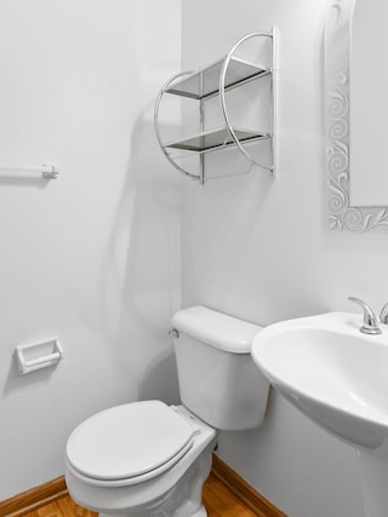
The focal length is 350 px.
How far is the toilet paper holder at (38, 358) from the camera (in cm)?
131.6
